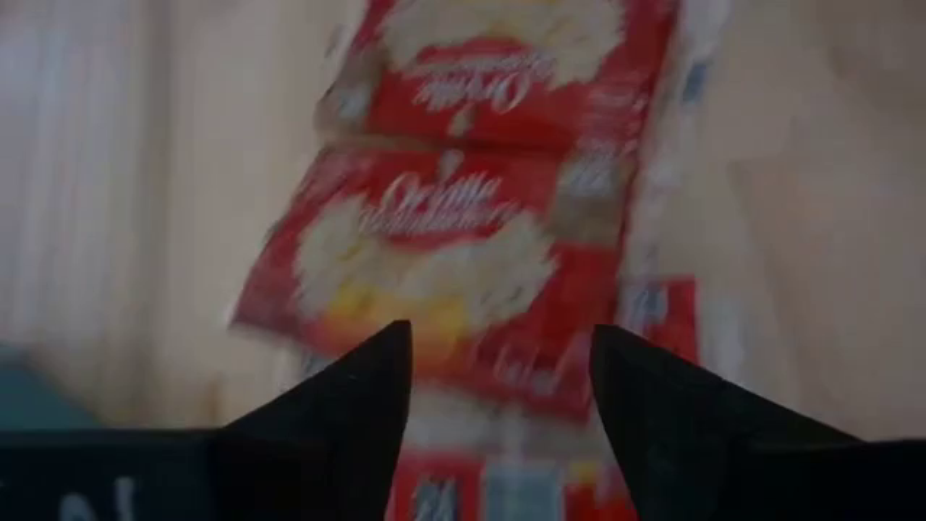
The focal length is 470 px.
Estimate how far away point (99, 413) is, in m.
0.256
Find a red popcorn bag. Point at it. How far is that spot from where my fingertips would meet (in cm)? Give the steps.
Where the fingertips would meet: at (509, 347), depth: about 11.0 cm
Red popcorn bag: at (515, 73), depth: about 20.5 cm
Forward = object depth - fingertip depth = 20.5 - 11.0 = 9.5 cm
Right of the fingertips: about 1.2 cm
Down from the fingertips: about -10.3 cm
Distance = sqrt(forward^2 + right^2 + down^2) = sqrt(9.5^2 + 1.2^2 + (-10.3)^2) = 14.1 cm
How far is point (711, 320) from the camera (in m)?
0.171
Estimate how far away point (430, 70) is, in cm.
21.9
